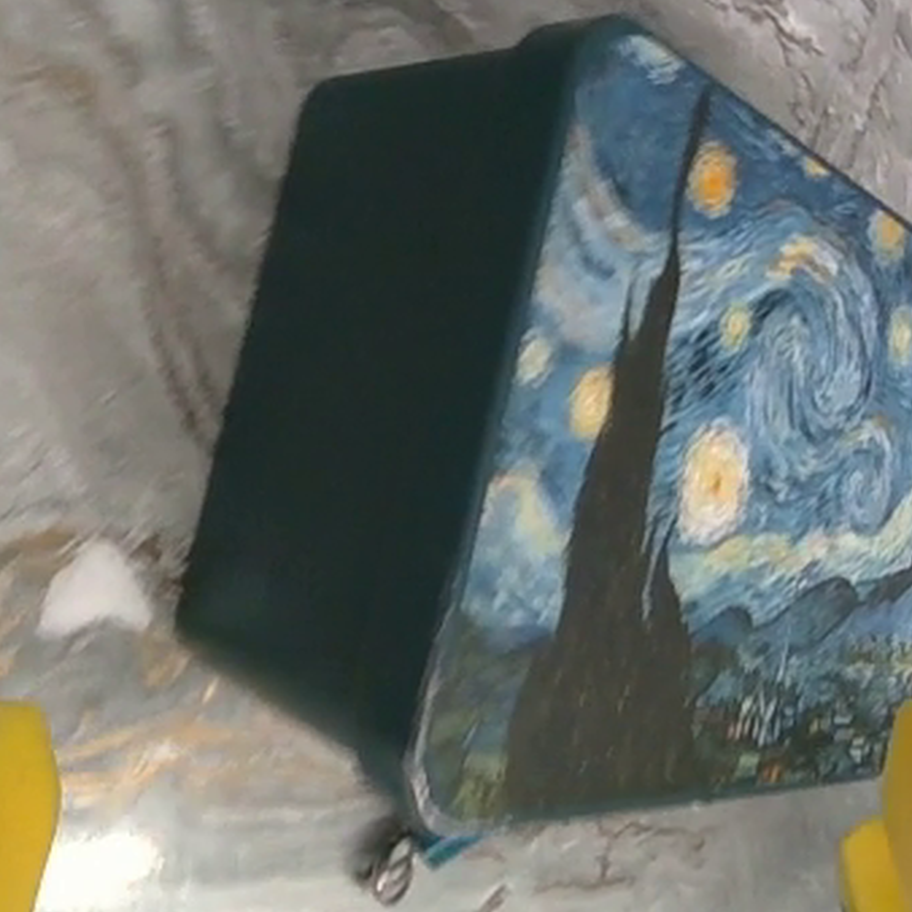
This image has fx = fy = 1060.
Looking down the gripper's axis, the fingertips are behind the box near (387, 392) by 3 inches.
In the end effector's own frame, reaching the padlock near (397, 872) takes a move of 1 inch to the left, 6 inches down and 4 inches forward.
